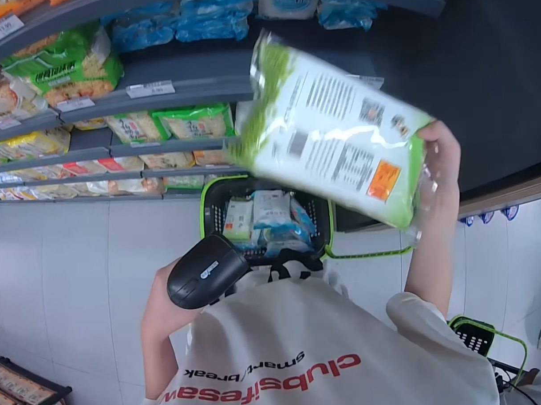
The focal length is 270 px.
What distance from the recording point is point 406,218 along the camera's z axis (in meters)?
0.281

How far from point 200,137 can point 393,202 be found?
65.4cm

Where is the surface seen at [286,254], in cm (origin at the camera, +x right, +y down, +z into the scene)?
(6.6, 20.4, 105.5)

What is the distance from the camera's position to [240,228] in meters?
1.217

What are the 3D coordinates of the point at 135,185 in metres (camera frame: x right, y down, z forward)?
(-0.650, -0.082, 1.198)

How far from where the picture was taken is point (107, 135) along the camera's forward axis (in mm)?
814

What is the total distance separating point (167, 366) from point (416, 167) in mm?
434

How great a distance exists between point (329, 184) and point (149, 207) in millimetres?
1452

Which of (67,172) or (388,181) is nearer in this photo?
(388,181)

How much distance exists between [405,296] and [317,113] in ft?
0.944

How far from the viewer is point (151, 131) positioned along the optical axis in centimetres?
74.4

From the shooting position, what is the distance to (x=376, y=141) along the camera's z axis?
0.242 meters

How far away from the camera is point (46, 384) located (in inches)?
48.56

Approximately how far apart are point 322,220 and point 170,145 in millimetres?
686

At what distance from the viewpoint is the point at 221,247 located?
1.020ft

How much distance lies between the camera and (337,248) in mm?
1578

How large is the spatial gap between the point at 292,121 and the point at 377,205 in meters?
0.125

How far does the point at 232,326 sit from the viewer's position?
1.243 ft

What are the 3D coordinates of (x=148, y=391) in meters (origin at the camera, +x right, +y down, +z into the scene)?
(-0.185, 0.307, 0.324)
